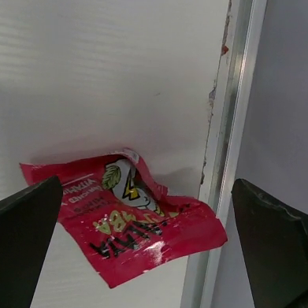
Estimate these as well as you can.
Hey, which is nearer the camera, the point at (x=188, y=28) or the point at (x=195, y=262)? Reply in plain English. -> Of the point at (x=188, y=28) and the point at (x=195, y=262), the one in front from the camera's view is the point at (x=188, y=28).
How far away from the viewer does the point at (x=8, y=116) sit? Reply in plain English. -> The camera sees the point at (x=8, y=116) at a depth of 150 mm.
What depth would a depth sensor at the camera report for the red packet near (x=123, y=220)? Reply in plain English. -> The red packet near (x=123, y=220) appears at a camera distance of 160 mm.
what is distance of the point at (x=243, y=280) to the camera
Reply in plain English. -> From the lens, the point at (x=243, y=280) is about 229 mm away.
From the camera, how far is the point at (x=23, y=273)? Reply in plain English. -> The depth of the point at (x=23, y=273) is 111 mm.
